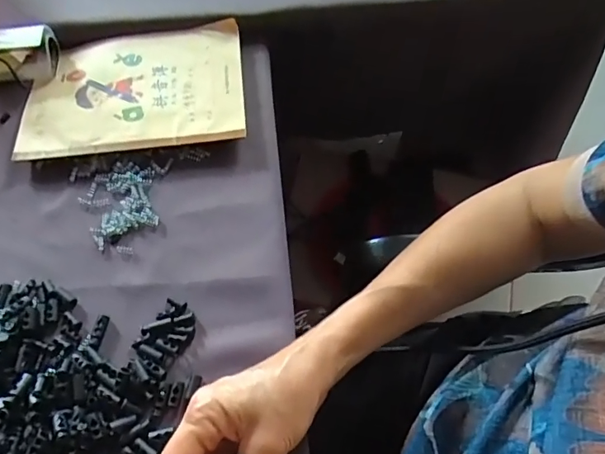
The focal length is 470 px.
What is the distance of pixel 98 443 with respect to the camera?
30.6 cm

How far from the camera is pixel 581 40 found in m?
0.57

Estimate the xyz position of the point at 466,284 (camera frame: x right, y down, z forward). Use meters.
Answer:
(0.122, 0.044, 0.354)

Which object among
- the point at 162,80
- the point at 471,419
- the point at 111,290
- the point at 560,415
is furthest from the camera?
the point at 162,80

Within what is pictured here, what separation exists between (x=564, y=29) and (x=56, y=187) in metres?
0.56

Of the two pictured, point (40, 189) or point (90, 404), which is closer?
point (90, 404)

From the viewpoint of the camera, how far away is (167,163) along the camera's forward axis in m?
0.43

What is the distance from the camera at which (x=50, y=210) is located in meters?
0.40

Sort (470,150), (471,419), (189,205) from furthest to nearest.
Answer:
(470,150) > (189,205) > (471,419)

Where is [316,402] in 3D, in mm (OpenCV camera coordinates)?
(8, 107, 277)

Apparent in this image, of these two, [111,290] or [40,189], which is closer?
[111,290]

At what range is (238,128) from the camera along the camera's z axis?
0.43 m

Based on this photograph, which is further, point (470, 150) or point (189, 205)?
point (470, 150)

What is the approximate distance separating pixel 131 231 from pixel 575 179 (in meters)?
0.34

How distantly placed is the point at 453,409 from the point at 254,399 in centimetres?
15.6

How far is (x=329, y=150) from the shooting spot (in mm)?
791

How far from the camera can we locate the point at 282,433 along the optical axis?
0.863 ft

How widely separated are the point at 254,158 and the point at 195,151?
5.5cm

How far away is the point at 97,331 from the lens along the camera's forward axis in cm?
34.8

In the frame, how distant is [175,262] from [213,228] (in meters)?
0.04

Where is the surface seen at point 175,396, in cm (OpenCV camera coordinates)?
(-9.2, 12.3, 32.6)

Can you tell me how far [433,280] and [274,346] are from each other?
0.416 feet

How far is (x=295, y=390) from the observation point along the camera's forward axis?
274mm
